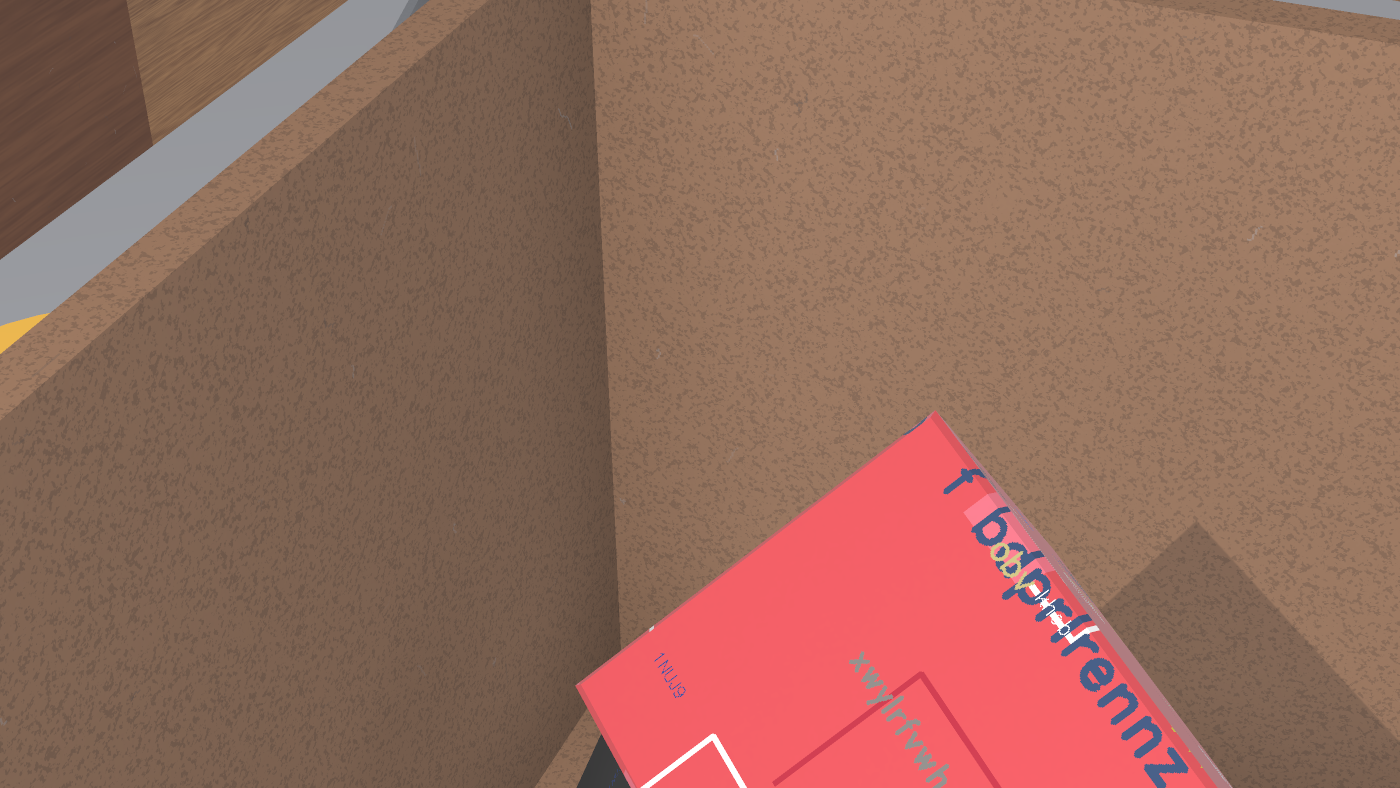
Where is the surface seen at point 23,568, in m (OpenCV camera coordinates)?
(-0.080, 0.021, 0.252)

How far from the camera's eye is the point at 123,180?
631 millimetres

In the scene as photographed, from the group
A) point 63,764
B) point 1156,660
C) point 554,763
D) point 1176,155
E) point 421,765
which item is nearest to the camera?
point 63,764

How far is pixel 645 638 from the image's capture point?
0.215 metres

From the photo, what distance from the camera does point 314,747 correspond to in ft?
1.089

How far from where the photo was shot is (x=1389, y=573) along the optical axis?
0.366m

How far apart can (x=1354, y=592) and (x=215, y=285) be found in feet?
0.674

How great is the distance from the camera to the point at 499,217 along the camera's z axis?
13.86 inches

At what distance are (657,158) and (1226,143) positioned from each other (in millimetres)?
101

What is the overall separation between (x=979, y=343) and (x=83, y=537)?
16.9cm

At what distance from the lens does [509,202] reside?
354 millimetres

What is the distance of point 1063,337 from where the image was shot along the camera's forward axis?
366mm

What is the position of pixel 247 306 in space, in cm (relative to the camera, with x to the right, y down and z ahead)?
(-6.1, -1.2, 28.6)

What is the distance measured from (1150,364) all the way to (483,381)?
0.370 feet

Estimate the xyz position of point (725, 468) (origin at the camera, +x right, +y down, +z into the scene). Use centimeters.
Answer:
(0.5, 1.4, 41.3)

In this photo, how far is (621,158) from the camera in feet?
1.255

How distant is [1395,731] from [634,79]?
0.587 ft

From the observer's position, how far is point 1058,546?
0.391 meters

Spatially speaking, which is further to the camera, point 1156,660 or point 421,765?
point 1156,660

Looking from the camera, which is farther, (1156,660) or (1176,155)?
(1156,660)

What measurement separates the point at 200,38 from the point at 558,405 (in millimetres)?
2572

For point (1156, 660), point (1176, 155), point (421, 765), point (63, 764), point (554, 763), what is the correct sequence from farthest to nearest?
point (554, 763) → point (1156, 660) → point (421, 765) → point (1176, 155) → point (63, 764)

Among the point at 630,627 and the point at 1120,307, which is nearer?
the point at 1120,307
